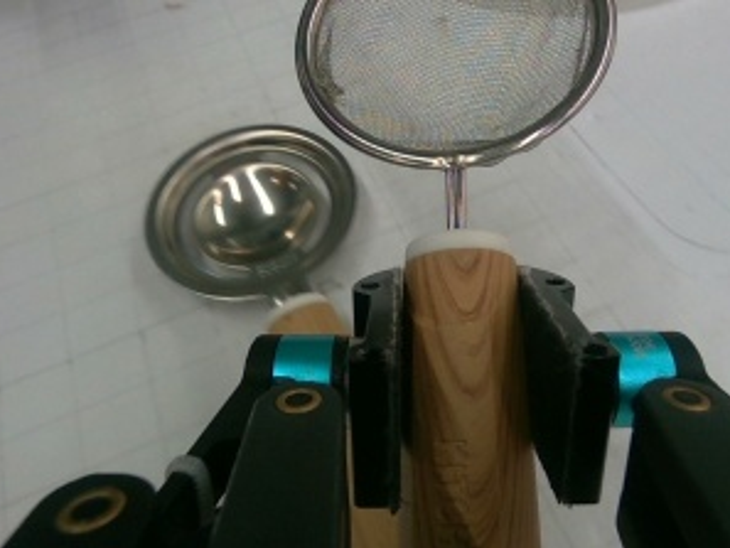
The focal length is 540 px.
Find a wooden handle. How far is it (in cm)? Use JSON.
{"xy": [470, 495], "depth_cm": 7.4}
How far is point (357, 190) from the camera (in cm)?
20.0
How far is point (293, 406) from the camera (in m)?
0.066
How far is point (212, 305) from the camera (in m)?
0.181
